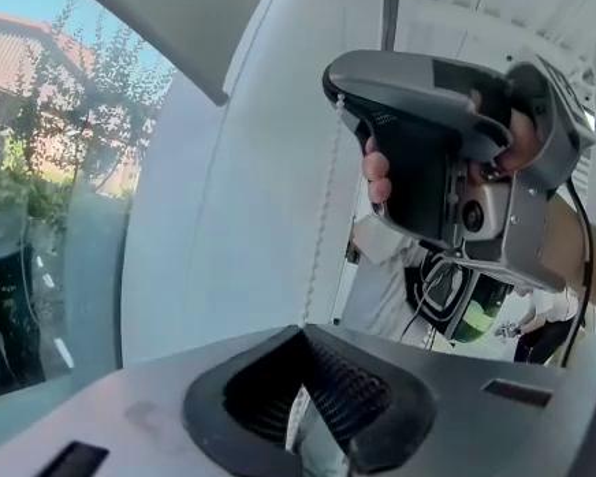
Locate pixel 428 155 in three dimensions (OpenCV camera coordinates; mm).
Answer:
(81, -51, 109)

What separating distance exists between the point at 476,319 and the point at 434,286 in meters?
0.137

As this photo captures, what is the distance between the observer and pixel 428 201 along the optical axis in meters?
0.117

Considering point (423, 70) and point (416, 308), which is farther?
point (416, 308)

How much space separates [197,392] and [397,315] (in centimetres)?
60.5

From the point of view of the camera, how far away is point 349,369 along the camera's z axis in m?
0.070

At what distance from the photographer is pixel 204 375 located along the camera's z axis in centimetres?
6.1

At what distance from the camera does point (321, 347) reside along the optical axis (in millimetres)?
86

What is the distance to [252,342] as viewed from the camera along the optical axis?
86mm

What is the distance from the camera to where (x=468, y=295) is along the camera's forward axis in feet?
1.342

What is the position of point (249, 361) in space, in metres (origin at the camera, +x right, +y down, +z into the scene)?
(-0.018, 0.047, 0.071)

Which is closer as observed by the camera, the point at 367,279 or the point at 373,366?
the point at 373,366

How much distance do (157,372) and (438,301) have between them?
0.591 metres

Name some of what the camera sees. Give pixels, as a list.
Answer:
- smooth white wall (223, 217)

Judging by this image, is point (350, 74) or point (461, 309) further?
point (461, 309)

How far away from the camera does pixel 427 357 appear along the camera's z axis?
6.5cm

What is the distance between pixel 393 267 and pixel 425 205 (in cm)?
47.1

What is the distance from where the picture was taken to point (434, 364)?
0.060 m
